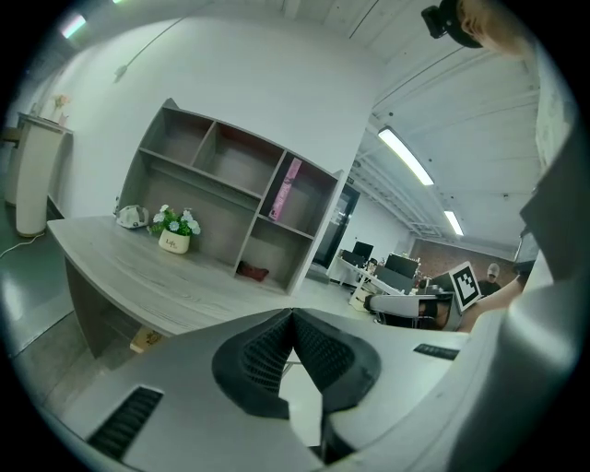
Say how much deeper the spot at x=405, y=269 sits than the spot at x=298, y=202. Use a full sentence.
The spot at x=405, y=269 sits deeper in the scene than the spot at x=298, y=202, by 51.6 inches.
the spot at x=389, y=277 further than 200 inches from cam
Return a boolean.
False
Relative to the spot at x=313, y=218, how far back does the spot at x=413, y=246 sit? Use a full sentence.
How much farther the spot at x=413, y=246 is than the spot at x=313, y=218 from the camera: 141.3 inches.
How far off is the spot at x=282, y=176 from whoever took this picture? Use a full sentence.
Looking through the camera, the spot at x=282, y=176 is about 24.2 inches away.
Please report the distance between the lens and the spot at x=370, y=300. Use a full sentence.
The spot at x=370, y=300 appears at a camera distance of 8.0 inches.
